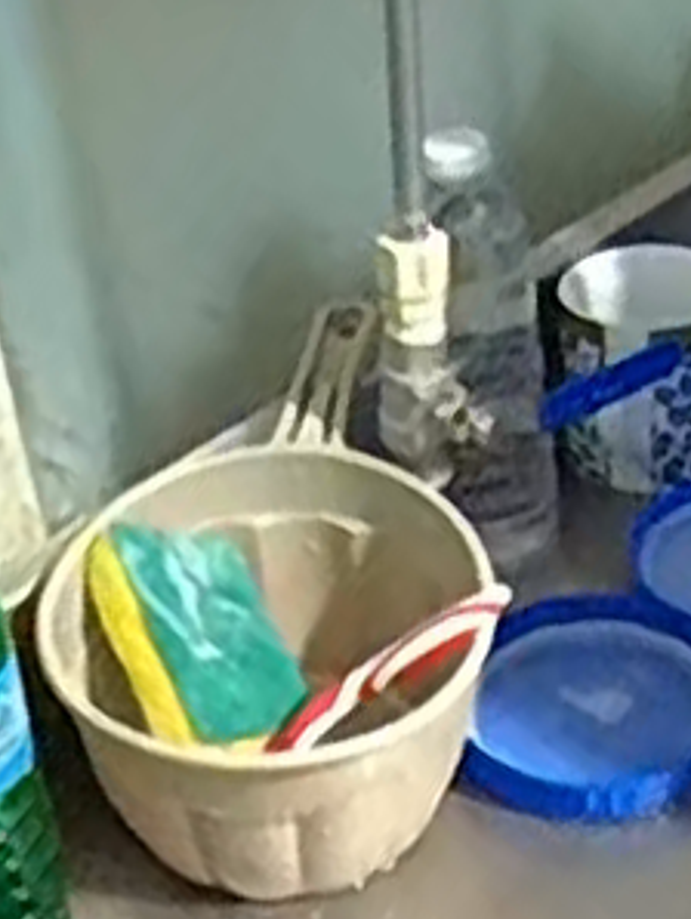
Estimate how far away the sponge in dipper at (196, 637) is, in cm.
74.4
